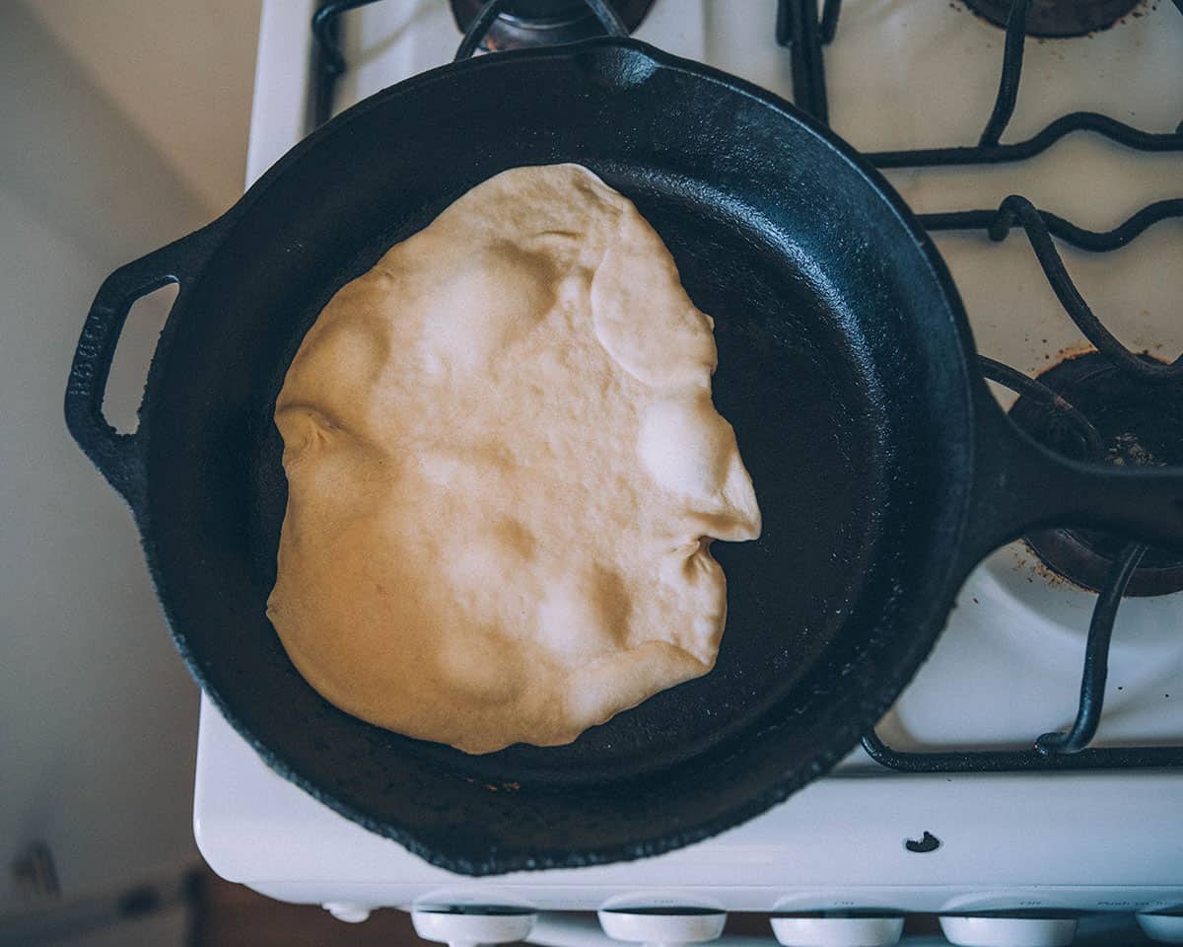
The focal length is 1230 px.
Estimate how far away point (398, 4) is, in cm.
49.9
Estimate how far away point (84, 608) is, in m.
0.570
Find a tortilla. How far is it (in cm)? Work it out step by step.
Pixel: (509, 473)
Opposite edges: (461, 747), (561, 165)
Size in pixels = sqrt((561 - 461)^2 + (747 - 165)^2) = 591 px
Actual size ≈ 20.8 cm
Depth = focal length * actual size / size in pixels = 1230 * 20.8 / 591 = 43.3 cm
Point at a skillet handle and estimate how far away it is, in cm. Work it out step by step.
Pixel: (101, 355)
Opposite edges: (94, 462), (155, 251)
Size in pixels = sqrt((155 - 94)^2 + (462 - 251)^2) = 220 px
Actual size ≈ 7.1 cm
Depth = focal length * actual size / size in pixels = 1230 * 7.1 / 220 = 39.7 cm
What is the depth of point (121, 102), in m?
0.552
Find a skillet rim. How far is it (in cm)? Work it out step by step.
Pixel: (887, 676)
Opposite edges: (532, 865), (668, 54)
Size in pixels = sqrt((668 - 532)^2 + (865 - 54)^2) = 822 px
Actual size ≈ 24.5 cm
Depth = focal length * actual size / size in pixels = 1230 * 24.5 / 822 = 36.7 cm
